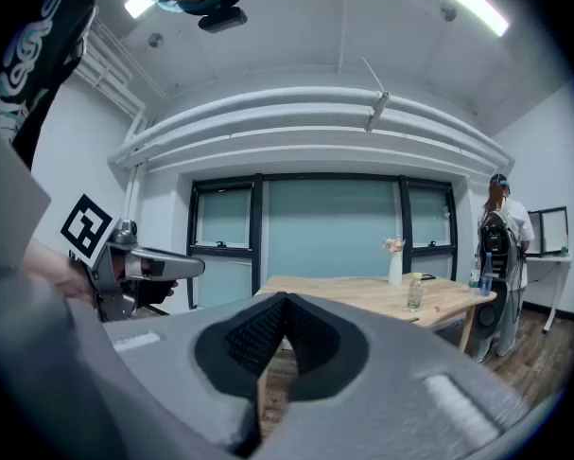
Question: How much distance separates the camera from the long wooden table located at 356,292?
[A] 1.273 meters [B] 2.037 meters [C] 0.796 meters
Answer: C

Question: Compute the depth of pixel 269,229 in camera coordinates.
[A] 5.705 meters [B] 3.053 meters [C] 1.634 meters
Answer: C

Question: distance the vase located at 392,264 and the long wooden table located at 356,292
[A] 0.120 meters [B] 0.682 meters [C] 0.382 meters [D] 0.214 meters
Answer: C

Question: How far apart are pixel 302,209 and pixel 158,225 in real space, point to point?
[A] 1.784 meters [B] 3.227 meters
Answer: A

